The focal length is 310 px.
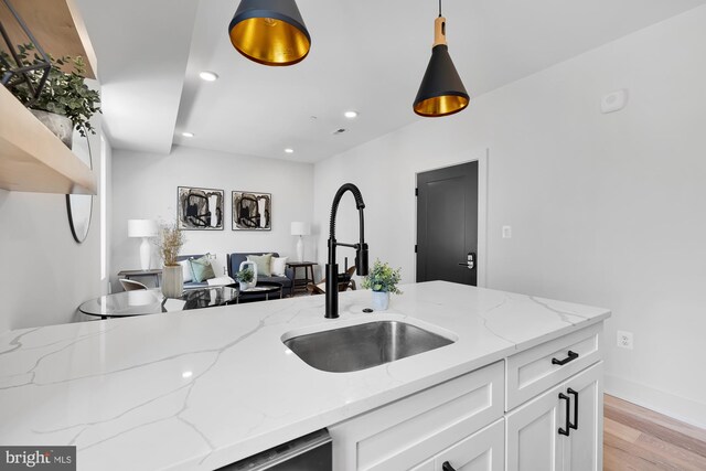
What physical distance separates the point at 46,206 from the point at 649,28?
3819 millimetres

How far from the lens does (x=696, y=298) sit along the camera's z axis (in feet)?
6.55

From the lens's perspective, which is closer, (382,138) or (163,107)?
(163,107)

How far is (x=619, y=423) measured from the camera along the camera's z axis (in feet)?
6.66

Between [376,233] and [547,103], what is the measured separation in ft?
8.65

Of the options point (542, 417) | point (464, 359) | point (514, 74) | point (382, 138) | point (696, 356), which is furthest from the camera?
point (382, 138)

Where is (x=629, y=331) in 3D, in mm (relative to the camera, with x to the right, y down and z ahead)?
(2002, 695, 2271)

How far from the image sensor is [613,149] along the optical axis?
2.34m

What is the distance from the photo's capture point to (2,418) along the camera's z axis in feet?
1.75

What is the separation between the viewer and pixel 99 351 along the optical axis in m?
0.84

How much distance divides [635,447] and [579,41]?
8.94 feet

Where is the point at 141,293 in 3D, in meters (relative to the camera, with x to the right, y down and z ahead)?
(-1.65, 0.46, 2.46)

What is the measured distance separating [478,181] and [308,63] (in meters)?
2.00

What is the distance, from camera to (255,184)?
585 centimetres

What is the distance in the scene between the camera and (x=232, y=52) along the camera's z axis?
248cm

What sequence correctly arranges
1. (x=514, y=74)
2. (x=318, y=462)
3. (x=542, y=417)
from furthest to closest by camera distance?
1. (x=514, y=74)
2. (x=542, y=417)
3. (x=318, y=462)

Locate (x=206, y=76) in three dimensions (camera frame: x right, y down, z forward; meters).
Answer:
(-1.34, -1.45, 2.87)

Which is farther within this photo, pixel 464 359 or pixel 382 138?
pixel 382 138

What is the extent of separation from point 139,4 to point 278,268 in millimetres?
4166

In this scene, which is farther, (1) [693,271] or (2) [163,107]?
(2) [163,107]

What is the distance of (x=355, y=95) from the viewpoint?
10.7ft

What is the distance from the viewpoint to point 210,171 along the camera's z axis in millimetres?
5402

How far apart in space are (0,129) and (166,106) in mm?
3289
